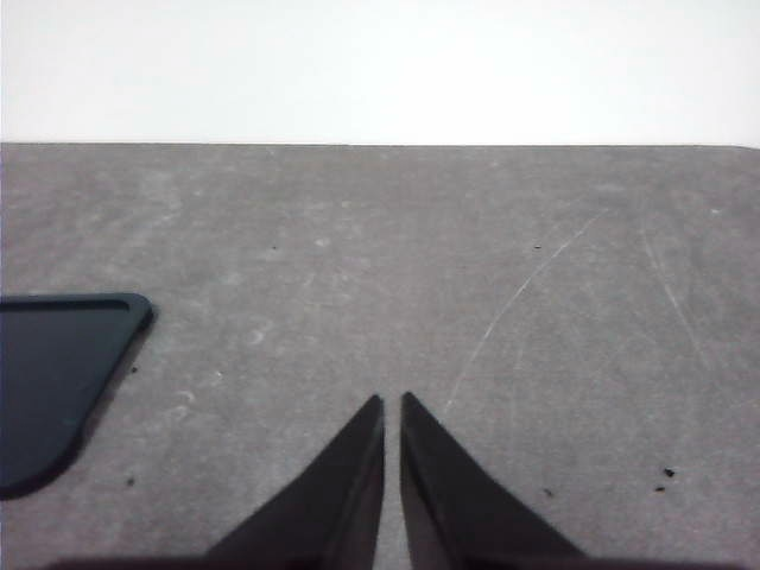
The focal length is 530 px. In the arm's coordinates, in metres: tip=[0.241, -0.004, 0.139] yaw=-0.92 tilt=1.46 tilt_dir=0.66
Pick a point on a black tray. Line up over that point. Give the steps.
Black tray: pixel (54, 380)
Where the gripper would land: below the image
Offset right in the image ~ -0.200 m
Offset up in the image ~ 0.152 m
Image right, in the arm's axes = (cos(yaw), sin(yaw)) = (cos(-0.92), sin(-0.92)) = (0.606, -0.796)
Image up, in the arm's axes = (-sin(yaw), cos(yaw)) = (0.796, 0.606)
Move = offset right * image right + offset up * image up = -0.200 * (0.606, -0.796) + 0.152 * (0.796, 0.606) = (0.000, 0.251) m
New position = tip + move = (0.241, -0.004) + (0.000, 0.251) = (0.241, 0.247) m
Length of the move = sqrt(0.000**2 + 0.251**2) = 0.251 m
Lined up before moving (within 0.02 m)? 0.251 >= 0.02, so no
